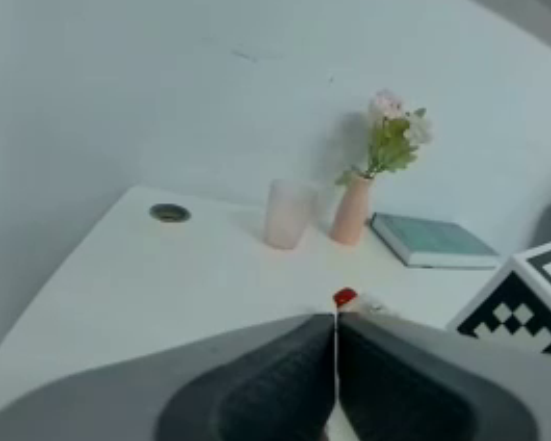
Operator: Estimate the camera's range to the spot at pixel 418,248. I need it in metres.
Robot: ~0.556m
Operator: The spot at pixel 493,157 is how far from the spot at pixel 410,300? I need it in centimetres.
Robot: ~49.3cm
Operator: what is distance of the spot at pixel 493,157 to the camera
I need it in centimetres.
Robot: ~66.8cm
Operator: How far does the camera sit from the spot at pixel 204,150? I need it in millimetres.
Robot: ~598mm
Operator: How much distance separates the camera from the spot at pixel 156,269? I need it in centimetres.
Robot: ~40.4cm
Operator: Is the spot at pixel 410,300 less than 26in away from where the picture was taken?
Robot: Yes
